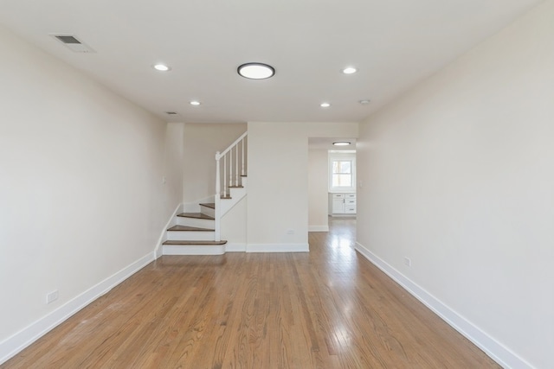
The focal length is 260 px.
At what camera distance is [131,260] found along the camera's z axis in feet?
12.0

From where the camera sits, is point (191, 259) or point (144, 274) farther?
point (191, 259)

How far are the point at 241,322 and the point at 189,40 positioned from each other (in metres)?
2.43

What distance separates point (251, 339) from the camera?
2145 millimetres

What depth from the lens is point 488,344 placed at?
196cm

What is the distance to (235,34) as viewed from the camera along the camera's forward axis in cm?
196

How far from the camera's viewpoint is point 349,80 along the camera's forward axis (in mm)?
2850

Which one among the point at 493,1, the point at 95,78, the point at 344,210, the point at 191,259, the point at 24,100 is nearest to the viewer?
the point at 493,1

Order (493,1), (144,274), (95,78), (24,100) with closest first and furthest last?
(493,1) < (24,100) < (95,78) < (144,274)

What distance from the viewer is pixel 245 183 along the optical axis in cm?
492

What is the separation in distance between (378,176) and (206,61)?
292 cm

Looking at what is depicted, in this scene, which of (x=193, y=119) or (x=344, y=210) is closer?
(x=193, y=119)

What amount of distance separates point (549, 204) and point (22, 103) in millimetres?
3679

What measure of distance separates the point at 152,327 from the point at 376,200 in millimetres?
3351

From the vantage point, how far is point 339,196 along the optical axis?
32.1 ft

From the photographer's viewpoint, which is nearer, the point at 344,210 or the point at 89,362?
the point at 89,362

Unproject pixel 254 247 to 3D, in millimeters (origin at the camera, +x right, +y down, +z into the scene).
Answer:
(-424, 1168, 4871)

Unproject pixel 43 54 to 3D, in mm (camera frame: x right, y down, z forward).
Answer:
(-1956, -1089, 2209)

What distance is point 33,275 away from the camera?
2.12m

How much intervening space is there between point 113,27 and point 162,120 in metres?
2.90

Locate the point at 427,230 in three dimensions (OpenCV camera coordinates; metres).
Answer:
(1.58, 0.48, 2.77)

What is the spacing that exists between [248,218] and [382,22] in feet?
12.3

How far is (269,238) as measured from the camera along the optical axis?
16.1 feet
